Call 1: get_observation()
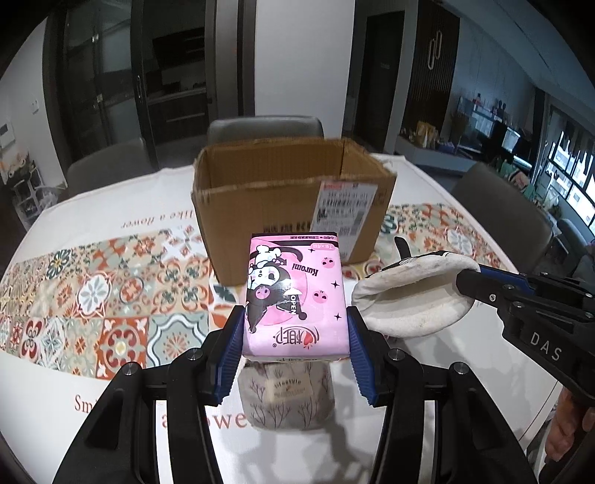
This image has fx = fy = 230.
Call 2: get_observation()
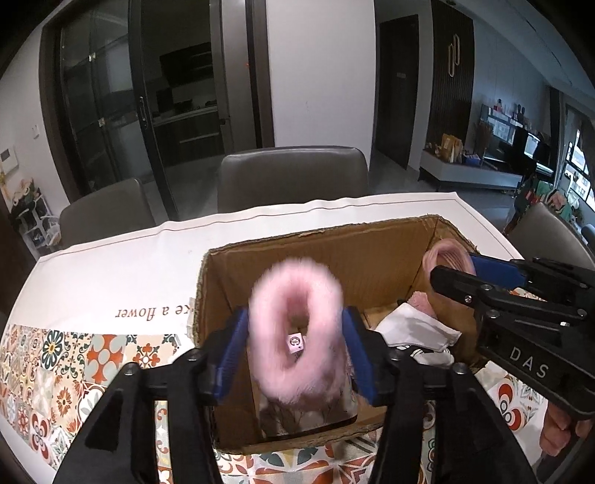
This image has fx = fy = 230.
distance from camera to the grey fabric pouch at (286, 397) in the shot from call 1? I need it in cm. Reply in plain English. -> The range from the camera to the grey fabric pouch at (286, 397) in the shot from call 1 is 20.0 cm.
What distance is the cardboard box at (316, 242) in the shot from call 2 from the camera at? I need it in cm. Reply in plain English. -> The range from the camera to the cardboard box at (316, 242) in the shot from call 2 is 18.9 cm.
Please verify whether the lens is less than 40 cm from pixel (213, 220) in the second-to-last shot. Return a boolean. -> true
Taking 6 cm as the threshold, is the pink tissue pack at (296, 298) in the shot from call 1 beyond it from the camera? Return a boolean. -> true
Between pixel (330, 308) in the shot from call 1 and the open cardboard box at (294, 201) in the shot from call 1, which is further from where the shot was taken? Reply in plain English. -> Of the open cardboard box at (294, 201) in the shot from call 1 and pixel (330, 308) in the shot from call 1, the one with the larger depth is the open cardboard box at (294, 201) in the shot from call 1.
